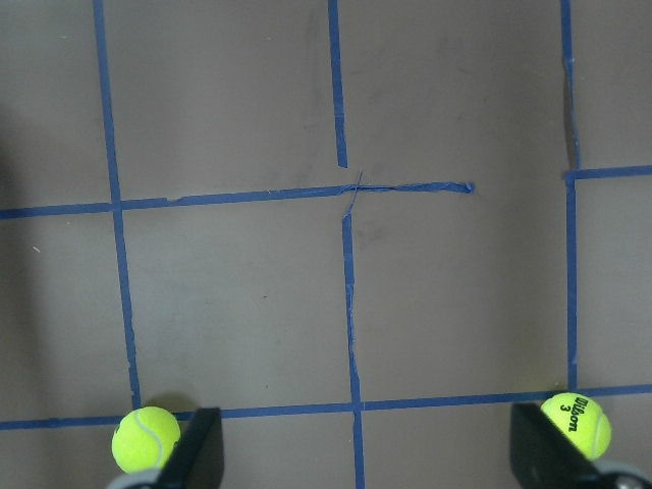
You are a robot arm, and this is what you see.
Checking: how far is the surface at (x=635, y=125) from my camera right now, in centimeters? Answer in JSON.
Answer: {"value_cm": 48.8}
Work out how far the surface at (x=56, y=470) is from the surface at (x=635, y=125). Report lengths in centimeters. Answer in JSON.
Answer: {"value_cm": 73.3}
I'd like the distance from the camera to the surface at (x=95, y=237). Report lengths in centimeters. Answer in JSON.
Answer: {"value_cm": 50.6}
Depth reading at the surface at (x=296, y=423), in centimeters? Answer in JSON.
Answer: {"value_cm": 52.3}
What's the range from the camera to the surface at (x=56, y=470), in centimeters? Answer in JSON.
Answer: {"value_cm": 53.3}
